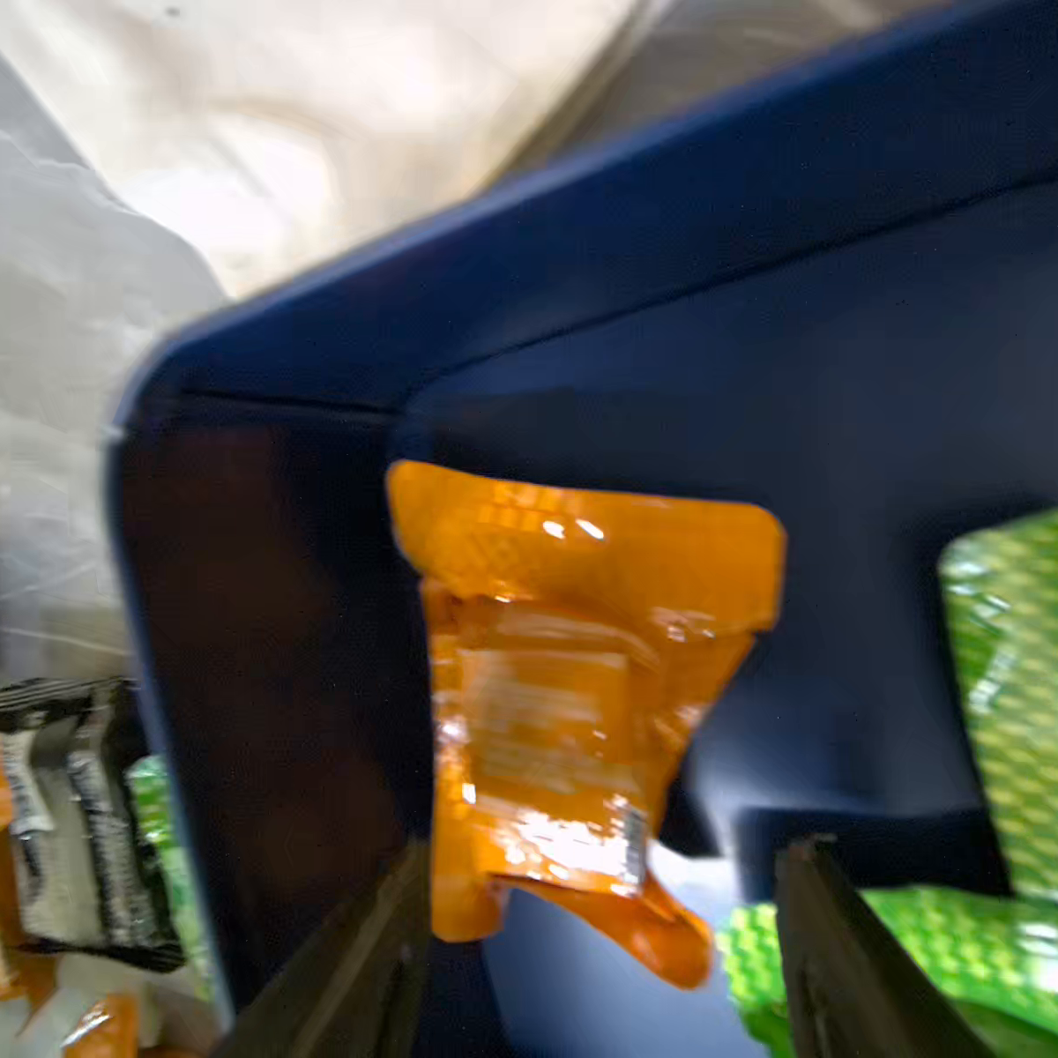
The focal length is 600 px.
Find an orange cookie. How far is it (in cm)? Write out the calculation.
Position in the image: (553, 679)
Edge pixels: (538, 896), (590, 491)
Apparent size = √((590 − 538)² + (896 − 491)²) = 408 px
Actual size ≈ 6.9 cm
Depth = focal length × actual size ÷ apparent size = 600 × 6.9 ÷ 408 = 10.1 cm
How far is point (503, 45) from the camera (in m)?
0.11
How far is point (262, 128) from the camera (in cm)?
12.6
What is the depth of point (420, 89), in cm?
11.8
